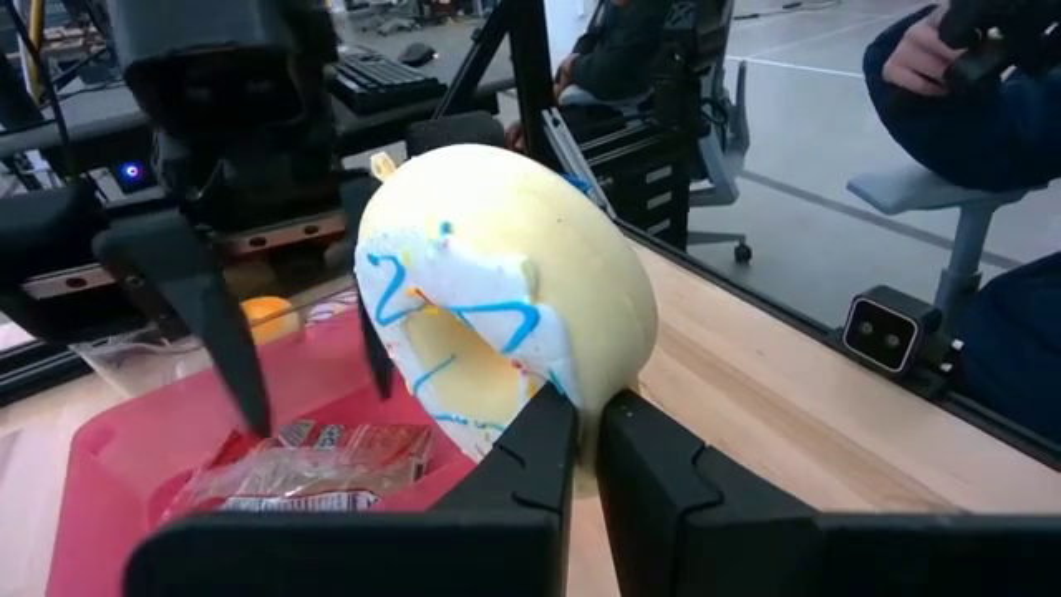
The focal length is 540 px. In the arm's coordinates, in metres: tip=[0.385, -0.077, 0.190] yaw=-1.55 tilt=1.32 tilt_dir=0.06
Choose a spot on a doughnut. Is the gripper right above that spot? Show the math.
Doughnut: at (503, 279)
Spot straight below the gripper: (584, 397)
Offset right in the image ≈ -0.011 m
Offset up in the image ≈ -0.003 m
Image right, in the arm's axes = (cos(yaw), sin(yaw)) = (cos(-1.55), sin(-1.55)) = (0.021, -1.000)
Image up, in the arm's axes = (-sin(yaw), cos(yaw)) = (1.000, 0.021)
Move = offset right × image right + offset up × image up = -0.011 × (0.021, -1.000) + (-0.003) × (1.000, 0.021) = (-0.003, 0.011) m
New position = tip + move = (0.385, -0.077) + (-0.003, 0.011) = (0.382, -0.066) m
Distance to move = √((-0.003)² + 0.011²) = 0.011 m
Lined up (within 0.02 m)? 0.011 < 0.02, so yes
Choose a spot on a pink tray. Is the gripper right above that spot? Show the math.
Pink tray: at (138, 448)
Spot straight below the gripper: (584, 397)
Offset right in the image ≈ -0.304 m
Offset up in the image ≈ 0.159 m, after correcting for the viewing angle (in raw pixels, the point is below the landing spot)
Image right, in the arm's axes = (cos(yaw), sin(yaw)) = (cos(-1.55), sin(-1.55)) = (0.021, -1.000)
Image up, in the arm's axes = (-sin(yaw), cos(yaw)) = (1.000, 0.021)
Move = offset right × image right + offset up × image up = -0.304 × (0.021, -1.000) + 0.159 × (1.000, 0.021) = (0.153, 0.307) m
New position = tip + move = (0.385, -0.077) + (0.153, 0.307) = (0.538, 0.230) m
Distance to move = √(0.153² + 0.307²) = 0.343 m
Lined up (within 0.02 m)? 0.343 ≥ 0.02, so no
